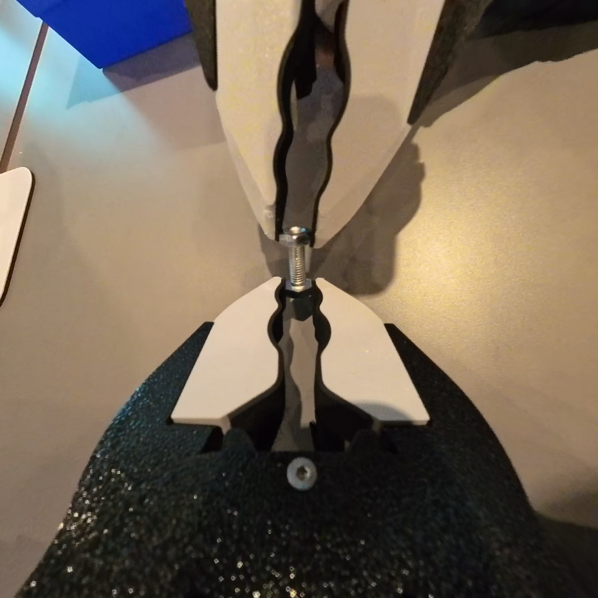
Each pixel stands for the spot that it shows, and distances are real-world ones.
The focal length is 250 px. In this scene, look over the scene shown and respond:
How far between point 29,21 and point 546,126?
64.9cm

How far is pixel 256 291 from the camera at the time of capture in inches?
4.47

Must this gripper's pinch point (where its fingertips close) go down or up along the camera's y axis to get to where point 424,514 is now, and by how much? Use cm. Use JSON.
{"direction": "down", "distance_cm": 4.7}

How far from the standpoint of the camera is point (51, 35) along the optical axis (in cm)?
33.2

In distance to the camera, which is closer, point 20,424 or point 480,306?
point 480,306

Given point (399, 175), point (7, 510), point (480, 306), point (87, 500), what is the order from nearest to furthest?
1. point (87, 500)
2. point (480, 306)
3. point (399, 175)
4. point (7, 510)

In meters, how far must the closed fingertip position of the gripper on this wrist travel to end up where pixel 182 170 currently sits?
0.15

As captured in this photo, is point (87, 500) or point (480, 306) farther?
point (480, 306)

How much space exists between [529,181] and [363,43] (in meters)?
0.11

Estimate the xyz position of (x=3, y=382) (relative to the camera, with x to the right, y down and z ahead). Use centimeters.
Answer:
(-25.6, 7.2, 21.7)

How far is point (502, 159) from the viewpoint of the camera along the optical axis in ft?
0.43

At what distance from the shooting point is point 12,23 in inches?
15.05

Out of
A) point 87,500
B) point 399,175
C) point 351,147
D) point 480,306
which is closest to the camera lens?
point 87,500

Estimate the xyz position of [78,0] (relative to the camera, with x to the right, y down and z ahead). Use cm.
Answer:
(-18.5, -25.1, 21.1)

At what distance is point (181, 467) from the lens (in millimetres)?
51

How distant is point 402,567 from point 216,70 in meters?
0.13

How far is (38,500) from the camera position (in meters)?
0.18

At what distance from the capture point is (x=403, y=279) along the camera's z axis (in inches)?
5.27

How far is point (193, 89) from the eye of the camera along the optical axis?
0.720 feet

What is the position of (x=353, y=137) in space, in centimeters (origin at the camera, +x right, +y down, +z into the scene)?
(1.9, -5.6, 8.7)

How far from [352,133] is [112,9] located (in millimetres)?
295

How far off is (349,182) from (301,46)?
0.152 feet

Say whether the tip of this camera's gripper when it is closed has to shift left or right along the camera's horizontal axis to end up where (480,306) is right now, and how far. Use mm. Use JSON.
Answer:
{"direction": "right", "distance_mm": 87}

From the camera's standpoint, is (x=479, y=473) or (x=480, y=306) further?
(x=480, y=306)

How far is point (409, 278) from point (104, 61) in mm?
377

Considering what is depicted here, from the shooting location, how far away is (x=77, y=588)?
1.46 inches

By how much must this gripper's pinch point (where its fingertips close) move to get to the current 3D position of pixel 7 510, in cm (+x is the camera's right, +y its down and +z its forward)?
(-21.6, 16.6, 4.2)
